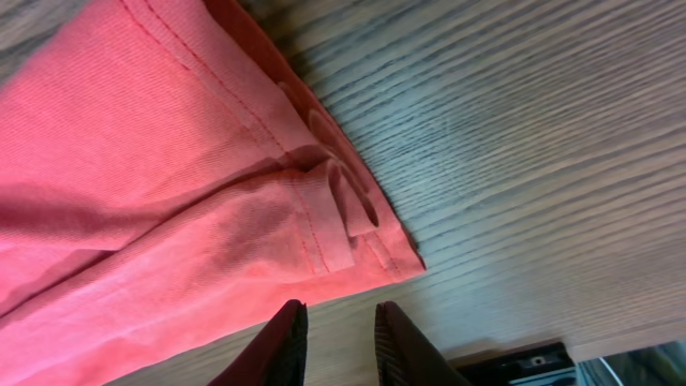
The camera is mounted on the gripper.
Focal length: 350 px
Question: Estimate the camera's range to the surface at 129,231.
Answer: Around 14.9 centimeters

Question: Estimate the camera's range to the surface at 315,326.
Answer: Around 23.7 centimeters

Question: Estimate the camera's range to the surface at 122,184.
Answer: Around 13.4 centimeters

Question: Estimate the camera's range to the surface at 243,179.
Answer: Around 13.7 centimeters

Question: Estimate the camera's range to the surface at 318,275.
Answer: Around 16.8 centimeters

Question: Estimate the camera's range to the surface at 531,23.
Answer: Around 11.1 centimeters

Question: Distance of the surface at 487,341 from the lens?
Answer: Around 27.0 centimeters

